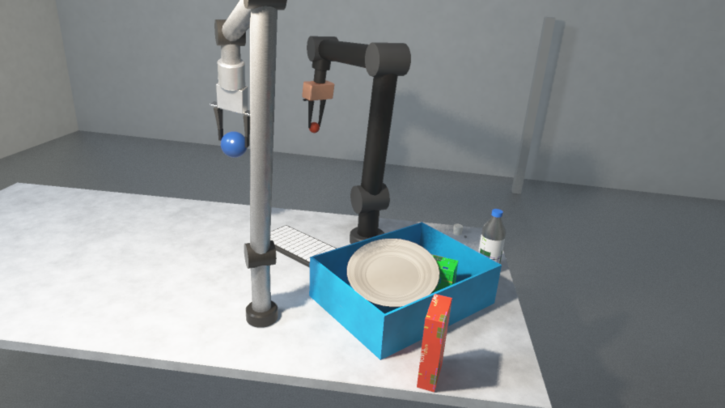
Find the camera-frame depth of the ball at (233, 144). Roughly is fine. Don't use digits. one hundred thirty-two centimetres
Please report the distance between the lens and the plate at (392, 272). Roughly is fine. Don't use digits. one hundred twenty-seven centimetres
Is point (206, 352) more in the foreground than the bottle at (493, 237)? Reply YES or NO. YES
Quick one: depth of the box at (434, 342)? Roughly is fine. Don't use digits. ninety-eight centimetres
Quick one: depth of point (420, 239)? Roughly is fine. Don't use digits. one hundred fifty-two centimetres
